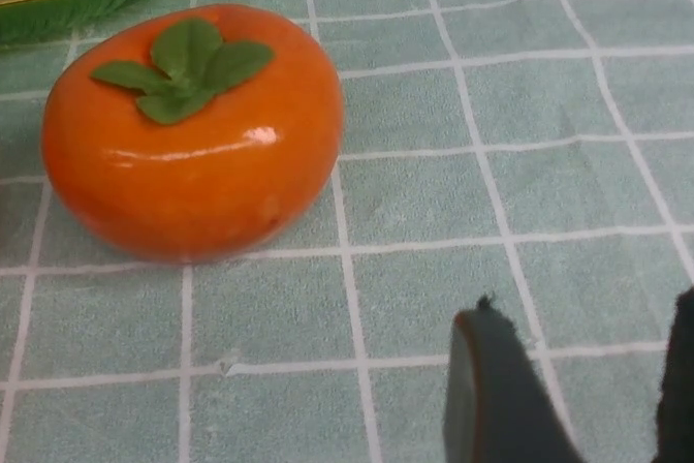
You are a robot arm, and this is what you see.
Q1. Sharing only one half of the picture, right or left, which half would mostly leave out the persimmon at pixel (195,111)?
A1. Right

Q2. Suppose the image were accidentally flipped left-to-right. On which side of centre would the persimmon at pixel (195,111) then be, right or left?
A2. Right

